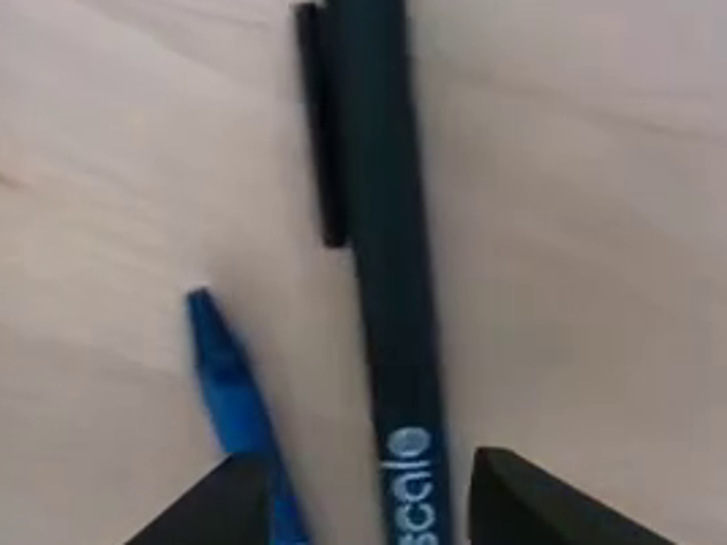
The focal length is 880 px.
- What's the distance from my viewpoint to the surface at (9, 200)?
- Approximately 12.0 centimetres.
- What's the distance from my viewpoint to the black pen at (388, 333)?
- Approximately 11.4 centimetres.
- What's the distance from my viewpoint to the surface at (287, 203)?
- Approximately 11.8 centimetres.
- What's the distance from my viewpoint to the surface at (200, 453)?
- Approximately 12.5 centimetres.
- What's the distance from my viewpoint to the surface at (486, 483)?
- Approximately 9.6 centimetres.
- What's the distance from my viewpoint to the surface at (423, 301)?
- Approximately 11.3 centimetres.
- What is the depth value of the surface at (633, 167)?
- Approximately 11.5 centimetres.
- Need depth of the surface at (687, 287) from the camera.
- Approximately 11.7 centimetres.
